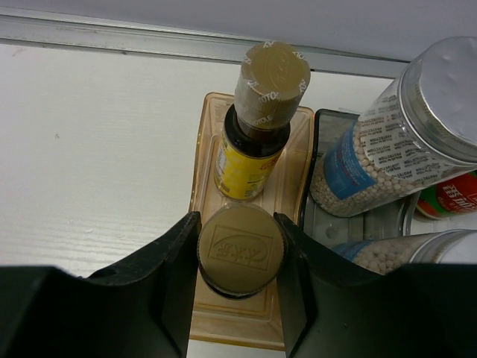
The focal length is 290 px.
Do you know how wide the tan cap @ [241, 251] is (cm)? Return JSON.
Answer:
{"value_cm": 3.0}
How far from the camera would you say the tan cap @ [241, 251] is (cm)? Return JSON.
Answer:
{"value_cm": 9.5}
